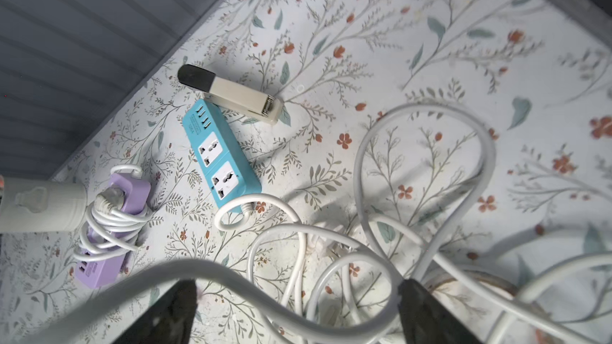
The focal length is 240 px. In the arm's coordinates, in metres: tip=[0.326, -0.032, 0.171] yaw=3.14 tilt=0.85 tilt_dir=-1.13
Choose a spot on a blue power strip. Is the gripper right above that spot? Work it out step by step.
Blue power strip: pixel (220, 155)
Going straight down, the gripper lands at: (374, 257)
Offset right in the image ≈ -0.175 m
Offset up in the image ≈ 0.107 m
Image right, in the arm's axes = (cos(yaw), sin(yaw)) = (cos(3.14), sin(3.14)) = (-1.000, 0.002)
Image up, in the arm's axes = (-sin(yaw), cos(yaw)) = (-0.002, -1.000)
Move = offset right × image right + offset up × image up = -0.175 × (-1.000, 0.002) + 0.107 × (-0.002, -1.000) = (0.175, -0.107) m
Goal = tip + move = (0.326, -0.032) + (0.175, -0.107) = (0.501, -0.139) m
Length of the move = √(0.175² + (-0.107)²) = 0.205 m
Lined up (within 0.02 m)? 0.205 ≥ 0.02, so no
